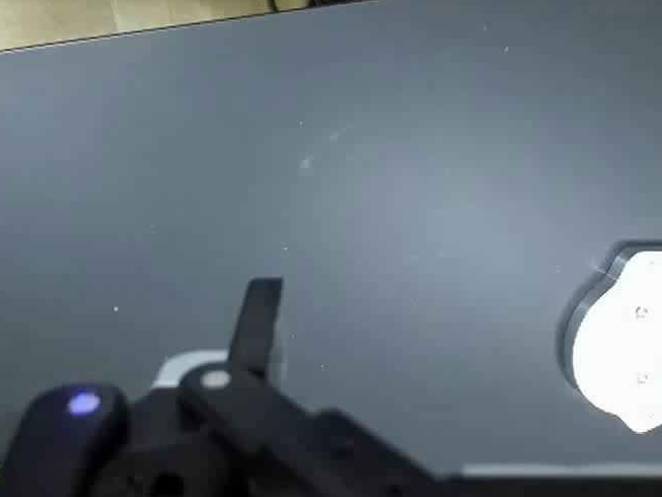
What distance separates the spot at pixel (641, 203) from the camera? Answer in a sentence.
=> Seen from the camera, the spot at pixel (641, 203) lies at a depth of 688 mm.
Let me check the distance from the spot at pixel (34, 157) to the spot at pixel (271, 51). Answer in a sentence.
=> From the spot at pixel (34, 157) to the spot at pixel (271, 51) it is 194 mm.
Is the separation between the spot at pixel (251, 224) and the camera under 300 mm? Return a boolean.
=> false
